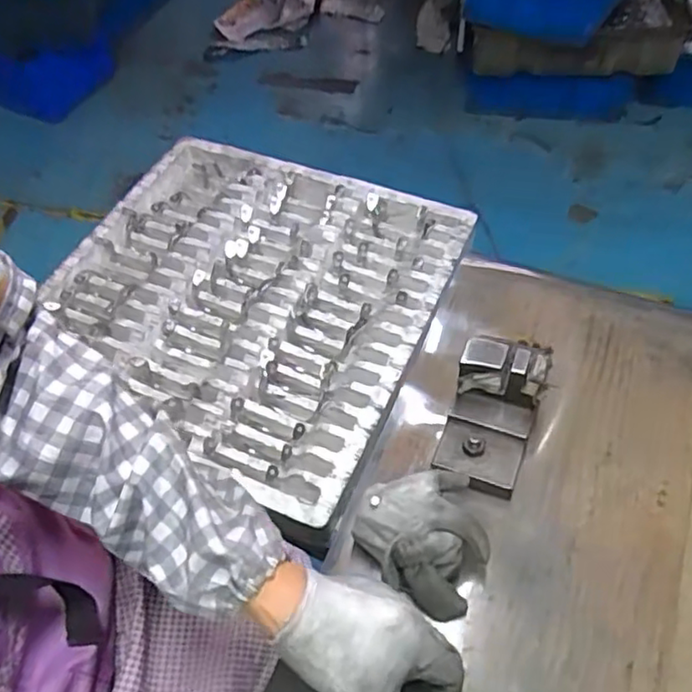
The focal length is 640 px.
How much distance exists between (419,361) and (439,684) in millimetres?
254

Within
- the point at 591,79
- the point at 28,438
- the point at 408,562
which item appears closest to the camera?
the point at 28,438

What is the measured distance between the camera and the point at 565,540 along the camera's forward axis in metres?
0.462

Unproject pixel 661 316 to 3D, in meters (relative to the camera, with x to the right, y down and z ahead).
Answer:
(0.287, -0.026, 0.585)

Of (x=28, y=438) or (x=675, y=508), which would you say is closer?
(x=28, y=438)

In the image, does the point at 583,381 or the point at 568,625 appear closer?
the point at 568,625

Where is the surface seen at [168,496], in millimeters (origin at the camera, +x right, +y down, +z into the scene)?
(-104, 89, 371)

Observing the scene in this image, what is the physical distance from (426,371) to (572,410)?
4.77 inches

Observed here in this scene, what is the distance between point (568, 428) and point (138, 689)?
38.2cm

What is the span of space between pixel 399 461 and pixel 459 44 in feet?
5.395

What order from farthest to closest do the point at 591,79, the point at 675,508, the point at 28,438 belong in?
the point at 591,79 → the point at 675,508 → the point at 28,438

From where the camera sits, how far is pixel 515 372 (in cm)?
46.3

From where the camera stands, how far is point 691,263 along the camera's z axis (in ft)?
5.534

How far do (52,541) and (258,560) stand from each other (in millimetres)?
198

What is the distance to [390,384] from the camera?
0.814 metres

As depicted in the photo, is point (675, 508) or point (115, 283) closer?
point (675, 508)

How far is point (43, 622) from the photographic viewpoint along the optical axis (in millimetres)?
430

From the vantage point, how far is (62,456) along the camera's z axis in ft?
1.192

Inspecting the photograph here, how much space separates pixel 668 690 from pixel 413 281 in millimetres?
614

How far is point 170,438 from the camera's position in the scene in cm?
37.9

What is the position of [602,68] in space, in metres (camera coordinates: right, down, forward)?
(0.733, -0.792, 1.859)

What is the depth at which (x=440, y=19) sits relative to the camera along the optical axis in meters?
2.308

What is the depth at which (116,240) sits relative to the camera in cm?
102.4
